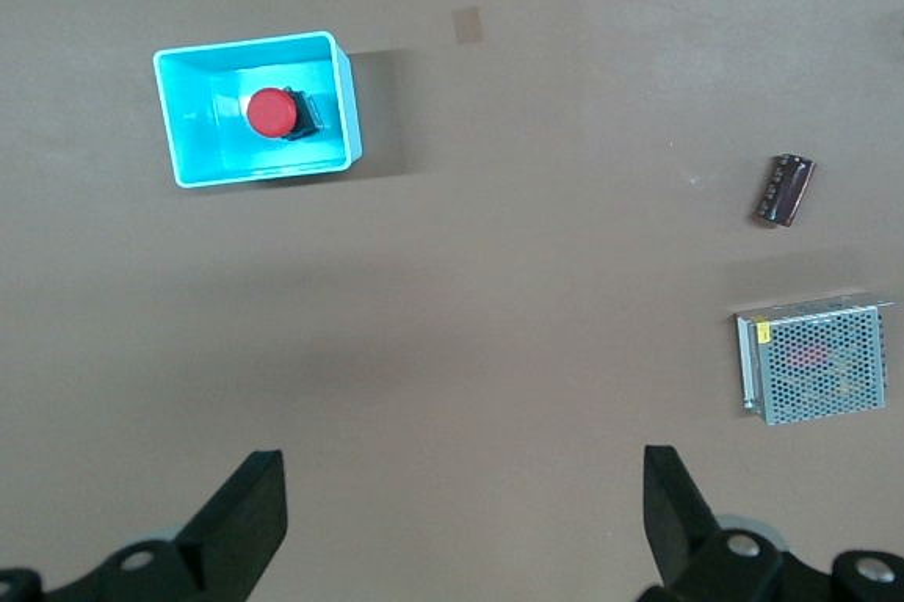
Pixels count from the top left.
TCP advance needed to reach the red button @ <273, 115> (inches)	12.4
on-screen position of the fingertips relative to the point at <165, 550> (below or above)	above
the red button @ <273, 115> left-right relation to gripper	left
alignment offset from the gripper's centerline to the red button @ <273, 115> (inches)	6.7 left / 4.9 up
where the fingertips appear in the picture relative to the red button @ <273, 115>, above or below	below
